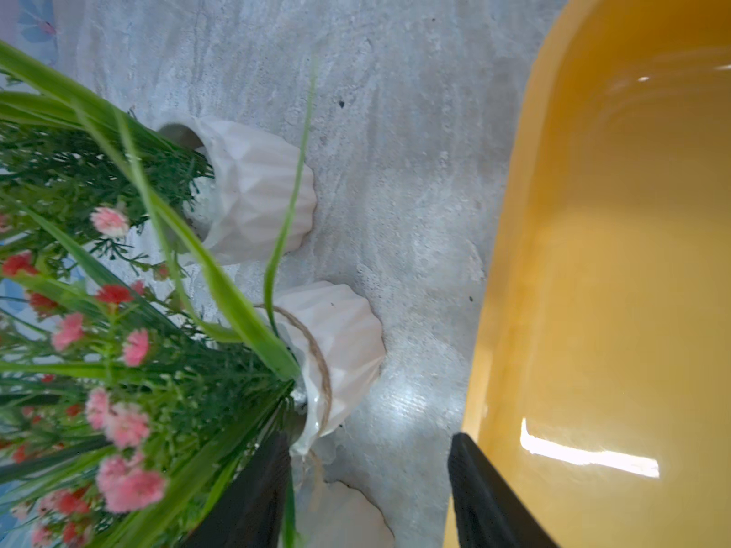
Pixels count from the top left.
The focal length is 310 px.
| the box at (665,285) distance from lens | 13.4 cm. |
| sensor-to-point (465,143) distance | 16.8 cm. |
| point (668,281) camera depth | 13.3 cm. |
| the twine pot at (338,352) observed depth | 16.7 cm. |
